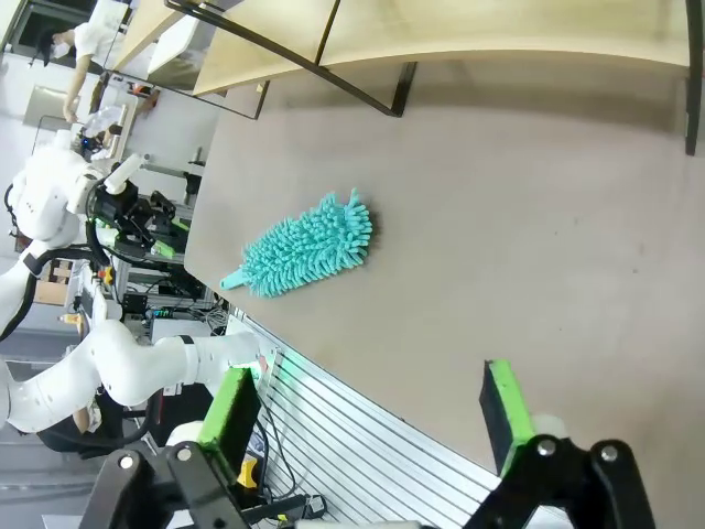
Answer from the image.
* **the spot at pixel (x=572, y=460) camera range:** 88 millimetres
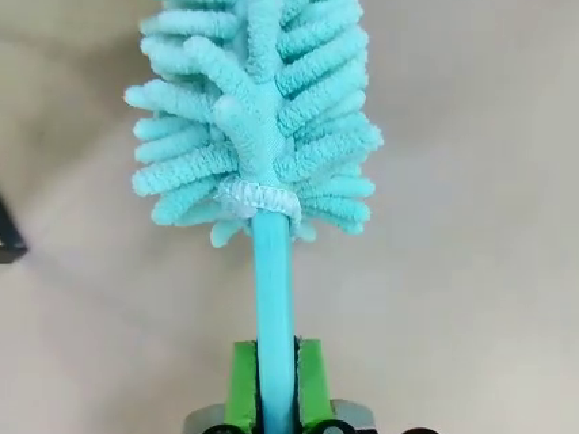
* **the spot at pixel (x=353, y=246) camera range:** 227 millimetres
